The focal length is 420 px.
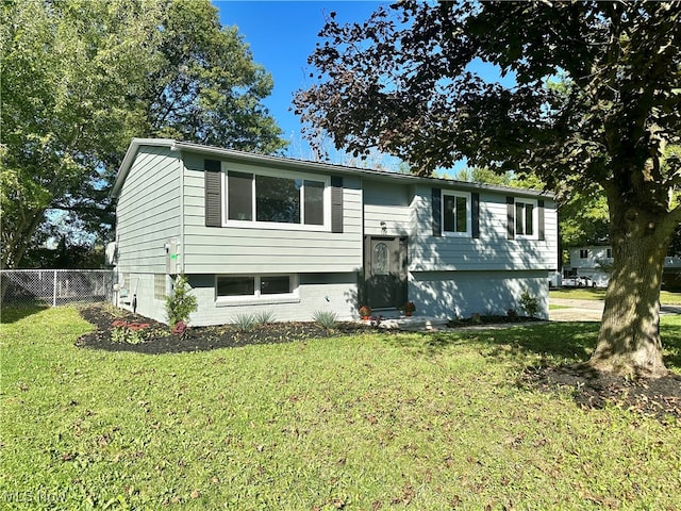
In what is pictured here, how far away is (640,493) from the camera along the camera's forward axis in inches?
116

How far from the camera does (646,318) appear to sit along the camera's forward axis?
5.10m

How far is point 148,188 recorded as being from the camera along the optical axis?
11047 millimetres

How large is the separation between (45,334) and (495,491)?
8.61 metres

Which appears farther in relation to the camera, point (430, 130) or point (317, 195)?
point (317, 195)

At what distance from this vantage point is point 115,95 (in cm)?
1502

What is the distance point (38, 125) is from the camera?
13.3m

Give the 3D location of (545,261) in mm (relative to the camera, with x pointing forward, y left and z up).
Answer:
(14555, -7043, -201)

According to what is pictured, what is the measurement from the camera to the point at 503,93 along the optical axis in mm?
6043

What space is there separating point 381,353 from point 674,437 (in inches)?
151

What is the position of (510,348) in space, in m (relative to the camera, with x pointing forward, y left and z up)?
(7.14, -2.86, -1.57)

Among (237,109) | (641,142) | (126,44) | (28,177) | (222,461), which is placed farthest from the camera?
(237,109)

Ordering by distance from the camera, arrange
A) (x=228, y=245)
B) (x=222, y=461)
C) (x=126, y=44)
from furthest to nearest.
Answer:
1. (x=126, y=44)
2. (x=228, y=245)
3. (x=222, y=461)

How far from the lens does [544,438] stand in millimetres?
3719

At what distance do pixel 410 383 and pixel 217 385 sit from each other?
7.62 ft

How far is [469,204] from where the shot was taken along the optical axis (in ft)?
42.2

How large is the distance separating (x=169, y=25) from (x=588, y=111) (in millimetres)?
23494

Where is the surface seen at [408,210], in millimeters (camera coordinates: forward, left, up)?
(12078, -1928, 1290)

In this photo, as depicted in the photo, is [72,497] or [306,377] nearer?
[72,497]

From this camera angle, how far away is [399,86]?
635 cm

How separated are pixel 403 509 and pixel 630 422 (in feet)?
8.62

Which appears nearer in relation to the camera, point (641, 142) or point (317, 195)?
point (641, 142)

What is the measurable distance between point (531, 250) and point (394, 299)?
18.6 feet
